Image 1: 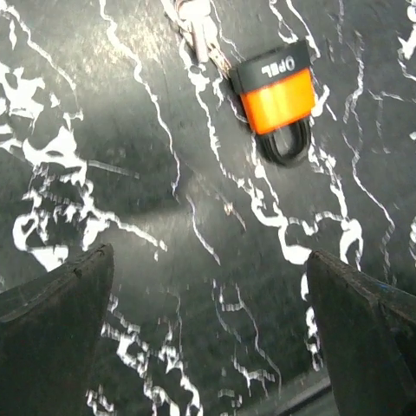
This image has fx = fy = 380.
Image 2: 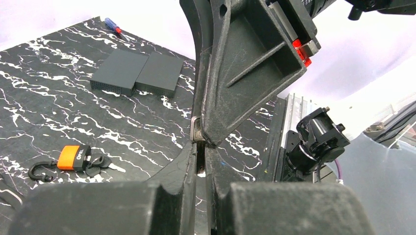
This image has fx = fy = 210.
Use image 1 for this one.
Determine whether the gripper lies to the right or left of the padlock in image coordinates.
Left.

